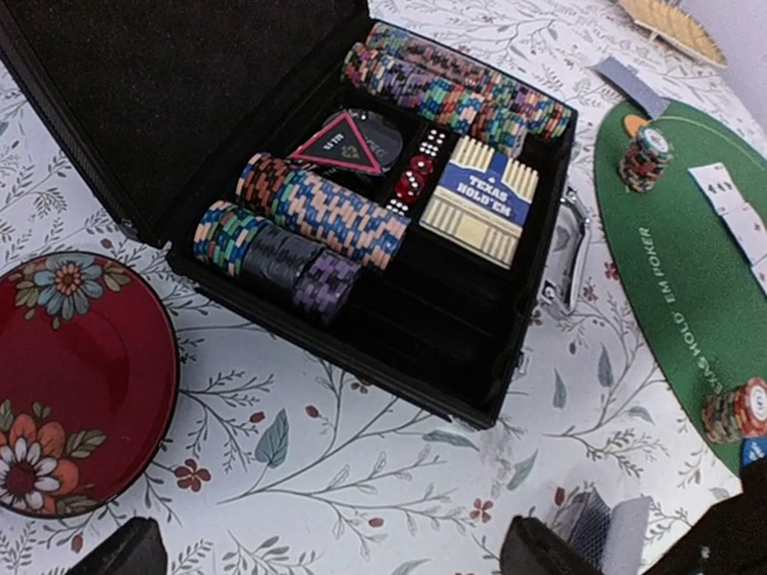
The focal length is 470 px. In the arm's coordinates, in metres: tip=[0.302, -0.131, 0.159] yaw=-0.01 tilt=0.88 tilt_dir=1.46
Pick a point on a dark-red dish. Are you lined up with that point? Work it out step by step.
Dark-red dish: at (60, 384)
Where the gripper would land if lowered vertically: (299, 524)
Offset right in the image ≈ -0.142 m
Offset up in the image ≈ 0.067 m
Image right, in the arm's axes = (cos(yaw), sin(yaw)) = (cos(-0.01), sin(-0.01)) = (1.000, -0.010)
Image up, in the arm's axes = (-sin(yaw), cos(yaw)) = (0.010, 1.000)
Move = offset right * image right + offset up * image up = -0.142 * (1.000, -0.010) + 0.067 * (0.010, 1.000) = (-0.141, 0.068) m
New position = tip + move = (0.302, -0.131) + (-0.141, 0.068) = (0.161, -0.063) m
Distance to move = sqrt((-0.141)^2 + 0.068^2) = 0.157 m
Lined up (within 0.02 m)? 0.157 >= 0.02, so no
